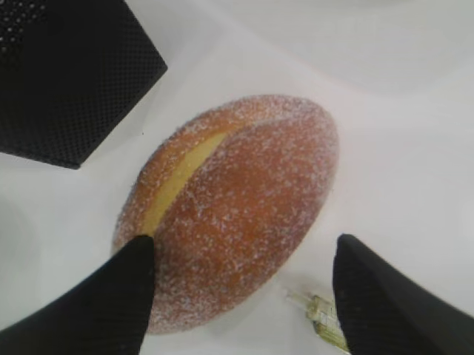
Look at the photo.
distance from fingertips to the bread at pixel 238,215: 2 centimetres
